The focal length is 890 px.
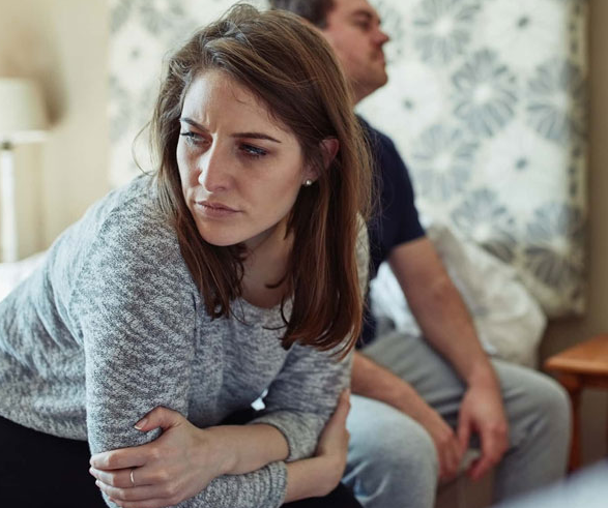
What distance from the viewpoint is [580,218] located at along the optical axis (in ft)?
7.65

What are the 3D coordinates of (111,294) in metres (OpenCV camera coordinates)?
(-0.20, 0.04, 0.93)

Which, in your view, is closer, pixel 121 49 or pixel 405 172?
pixel 405 172

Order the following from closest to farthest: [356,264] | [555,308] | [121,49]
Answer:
[356,264] < [555,308] < [121,49]

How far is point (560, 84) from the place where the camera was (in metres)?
2.31

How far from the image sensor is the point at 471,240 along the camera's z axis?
2412mm

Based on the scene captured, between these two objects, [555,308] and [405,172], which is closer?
[405,172]

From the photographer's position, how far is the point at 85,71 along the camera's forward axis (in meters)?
3.26

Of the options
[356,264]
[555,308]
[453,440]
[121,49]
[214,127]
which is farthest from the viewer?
[121,49]

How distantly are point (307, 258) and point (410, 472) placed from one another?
0.51 meters

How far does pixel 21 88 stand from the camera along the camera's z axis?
10.2ft

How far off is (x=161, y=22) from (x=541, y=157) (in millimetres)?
1350

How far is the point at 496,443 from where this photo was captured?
1.70 metres

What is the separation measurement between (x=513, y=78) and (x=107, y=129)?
154 centimetres

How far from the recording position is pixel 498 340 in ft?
6.93

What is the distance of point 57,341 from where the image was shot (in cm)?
104

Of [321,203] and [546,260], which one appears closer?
[321,203]

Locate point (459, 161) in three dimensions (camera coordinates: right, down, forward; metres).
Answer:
(0.43, -0.26, 2.47)

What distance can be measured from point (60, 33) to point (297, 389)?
252cm

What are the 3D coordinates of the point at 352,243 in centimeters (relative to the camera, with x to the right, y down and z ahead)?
(6, -1, 107)

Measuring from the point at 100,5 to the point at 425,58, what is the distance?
4.45 ft

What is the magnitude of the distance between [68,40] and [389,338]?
198 cm

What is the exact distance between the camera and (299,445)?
1.14 metres
